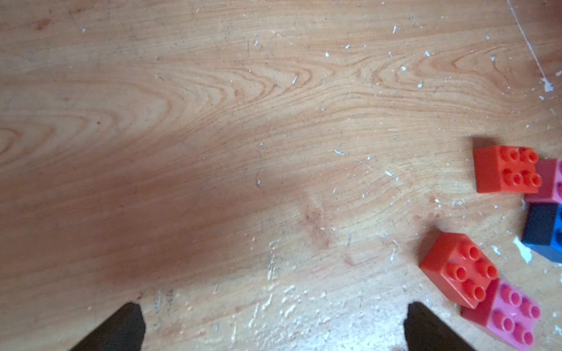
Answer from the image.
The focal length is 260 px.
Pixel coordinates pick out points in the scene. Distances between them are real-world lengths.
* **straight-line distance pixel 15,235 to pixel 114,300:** 2.5 inches
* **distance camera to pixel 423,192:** 7.8 inches
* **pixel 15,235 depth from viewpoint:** 5.5 inches
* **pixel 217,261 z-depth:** 6.3 inches
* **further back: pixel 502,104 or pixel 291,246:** Pixel 502,104
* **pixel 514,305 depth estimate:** 6.9 inches
